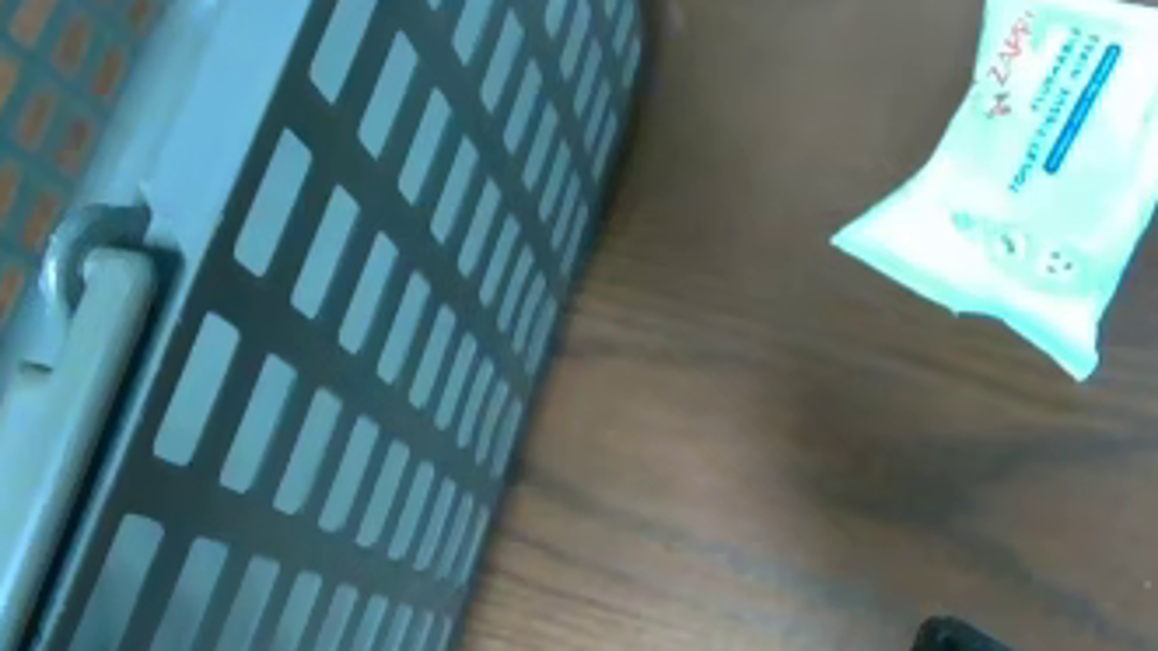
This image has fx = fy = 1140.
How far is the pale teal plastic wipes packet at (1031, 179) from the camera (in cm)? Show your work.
True size ≈ 12.2 cm
Edges: (959, 314), (1127, 3)
Size in the image = √((1127 − 959)² + (314 − 3)²) = 353 px
Depth = focal length × true size / size in the image = 1140 × 12.2 / 353 = 39.4 cm
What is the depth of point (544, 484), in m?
0.418
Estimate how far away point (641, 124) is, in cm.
45.8
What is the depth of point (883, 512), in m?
0.371
